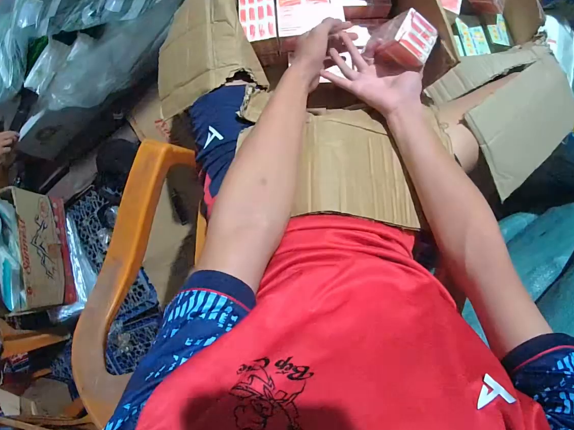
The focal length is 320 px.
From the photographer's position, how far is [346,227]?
0.345 meters

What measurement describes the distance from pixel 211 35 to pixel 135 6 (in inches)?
14.49

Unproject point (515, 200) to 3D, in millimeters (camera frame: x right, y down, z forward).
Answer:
(652, -28, 727)

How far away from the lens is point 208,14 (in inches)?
17.97

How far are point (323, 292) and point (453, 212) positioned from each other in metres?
0.183

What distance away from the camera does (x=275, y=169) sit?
34.1 cm

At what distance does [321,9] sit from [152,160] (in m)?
0.431

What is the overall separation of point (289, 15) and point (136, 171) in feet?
1.352

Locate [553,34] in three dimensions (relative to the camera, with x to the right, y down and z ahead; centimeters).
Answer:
(62.6, -42.5, 44.8)

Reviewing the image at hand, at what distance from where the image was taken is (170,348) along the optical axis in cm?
21.6

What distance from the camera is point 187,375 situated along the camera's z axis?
196 mm

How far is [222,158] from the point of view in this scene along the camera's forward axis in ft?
1.433

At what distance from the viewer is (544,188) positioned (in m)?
0.624

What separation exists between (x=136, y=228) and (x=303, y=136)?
0.265 m

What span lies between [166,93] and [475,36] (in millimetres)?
703

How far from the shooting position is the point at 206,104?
0.467 metres

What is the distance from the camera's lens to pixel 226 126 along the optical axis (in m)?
0.445

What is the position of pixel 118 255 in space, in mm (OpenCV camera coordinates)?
(-247, 64, 409)
